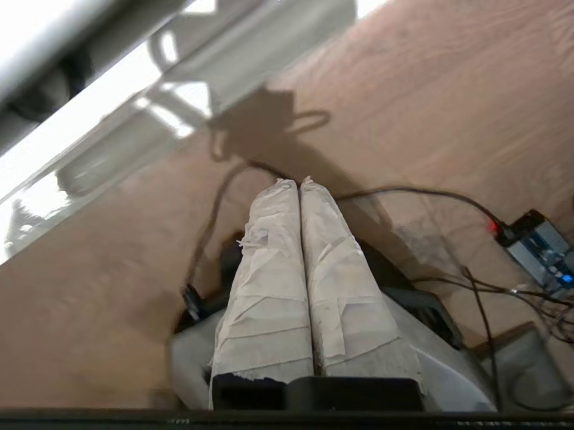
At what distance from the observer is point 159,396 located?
1.07 metres

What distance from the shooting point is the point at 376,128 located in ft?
2.44

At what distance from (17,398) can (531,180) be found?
142.7 cm

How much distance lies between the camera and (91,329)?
0.94 metres

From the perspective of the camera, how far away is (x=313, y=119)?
72.8 centimetres

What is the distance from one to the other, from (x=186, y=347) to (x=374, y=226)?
0.46 m

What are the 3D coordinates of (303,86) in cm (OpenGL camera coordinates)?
(2.8, 23.1, -69.9)

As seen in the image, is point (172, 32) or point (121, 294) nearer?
point (172, 32)

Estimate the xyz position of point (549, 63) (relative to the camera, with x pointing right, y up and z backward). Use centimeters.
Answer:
(46.6, 27.1, -71.2)

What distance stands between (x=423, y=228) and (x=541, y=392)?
60.8 centimetres

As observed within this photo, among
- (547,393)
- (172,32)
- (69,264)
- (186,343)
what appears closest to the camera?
(172,32)

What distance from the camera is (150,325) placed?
0.94 m

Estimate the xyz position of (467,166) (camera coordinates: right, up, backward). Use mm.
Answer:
(362, 97, -797)

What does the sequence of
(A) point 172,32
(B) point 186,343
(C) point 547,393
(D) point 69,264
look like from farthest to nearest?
(C) point 547,393 > (D) point 69,264 > (B) point 186,343 > (A) point 172,32

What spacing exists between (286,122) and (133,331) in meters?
0.64

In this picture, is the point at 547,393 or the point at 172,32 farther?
the point at 547,393

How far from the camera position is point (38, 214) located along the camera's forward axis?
1.150 feet

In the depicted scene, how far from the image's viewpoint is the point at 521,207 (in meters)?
0.85

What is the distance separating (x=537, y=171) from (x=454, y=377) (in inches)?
17.58

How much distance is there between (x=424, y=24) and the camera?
2.180 feet

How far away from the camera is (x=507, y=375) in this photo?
1023 mm

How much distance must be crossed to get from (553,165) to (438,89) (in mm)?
304
